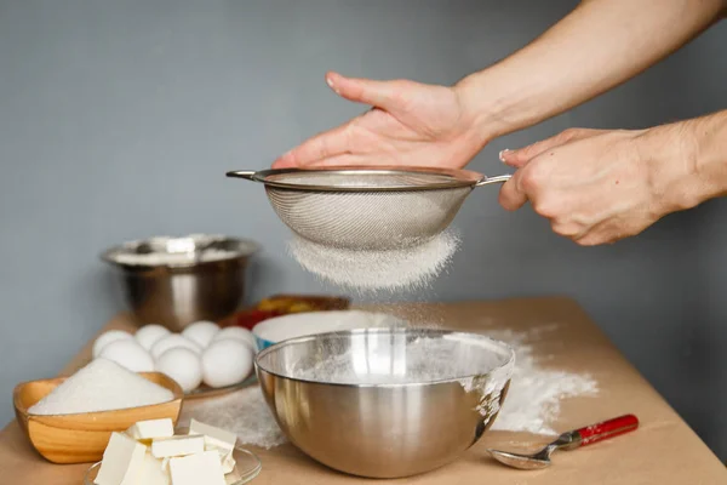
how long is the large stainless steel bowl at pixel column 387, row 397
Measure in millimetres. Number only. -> 191
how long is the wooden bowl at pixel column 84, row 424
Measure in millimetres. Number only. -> 134
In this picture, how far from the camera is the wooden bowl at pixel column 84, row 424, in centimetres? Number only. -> 111.0
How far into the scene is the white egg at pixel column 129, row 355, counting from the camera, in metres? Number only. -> 1.317
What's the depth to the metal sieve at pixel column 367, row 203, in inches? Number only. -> 46.1
